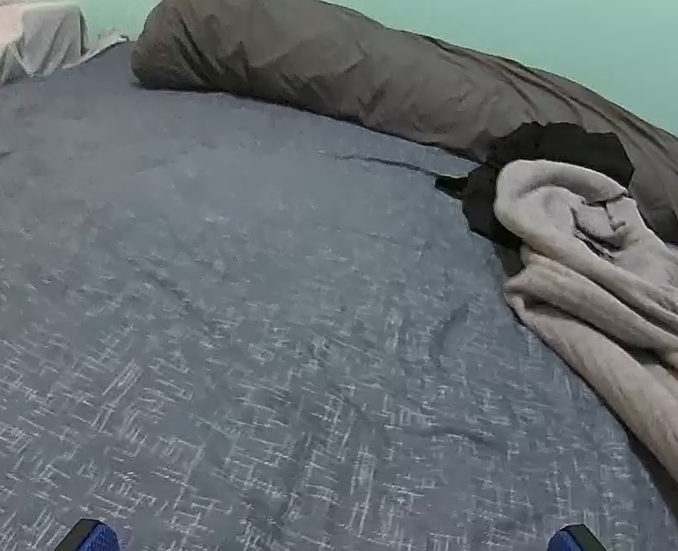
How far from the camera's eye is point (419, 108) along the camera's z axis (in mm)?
846

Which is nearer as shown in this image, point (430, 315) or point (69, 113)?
point (430, 315)

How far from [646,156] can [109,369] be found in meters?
0.92

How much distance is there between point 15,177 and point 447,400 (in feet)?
1.59

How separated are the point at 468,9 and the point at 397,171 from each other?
59.1 centimetres

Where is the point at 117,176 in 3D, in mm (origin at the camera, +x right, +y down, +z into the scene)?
(-235, -113, 521)

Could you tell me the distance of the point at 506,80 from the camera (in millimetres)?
884

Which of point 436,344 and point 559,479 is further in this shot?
point 436,344

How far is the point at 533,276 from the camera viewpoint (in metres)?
0.44

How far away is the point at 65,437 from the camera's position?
22.0cm

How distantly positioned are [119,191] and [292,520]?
15.41 inches

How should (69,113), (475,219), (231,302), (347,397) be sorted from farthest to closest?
(69,113) → (475,219) → (231,302) → (347,397)

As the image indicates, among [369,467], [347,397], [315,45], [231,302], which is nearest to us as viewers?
[369,467]

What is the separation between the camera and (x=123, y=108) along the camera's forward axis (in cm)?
76.8

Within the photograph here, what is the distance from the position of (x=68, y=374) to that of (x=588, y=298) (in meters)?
0.38

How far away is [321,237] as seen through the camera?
0.48 meters

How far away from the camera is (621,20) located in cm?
95.0

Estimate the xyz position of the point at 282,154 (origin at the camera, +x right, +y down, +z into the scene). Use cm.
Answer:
(-7.4, -16.2, 68.2)

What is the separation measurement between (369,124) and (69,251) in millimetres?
610

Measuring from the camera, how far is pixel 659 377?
0.34m

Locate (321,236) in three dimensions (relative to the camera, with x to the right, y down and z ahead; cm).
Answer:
(-1.6, -3.6, 48.1)

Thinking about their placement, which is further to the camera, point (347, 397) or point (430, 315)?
point (430, 315)

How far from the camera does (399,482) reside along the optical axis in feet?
0.82
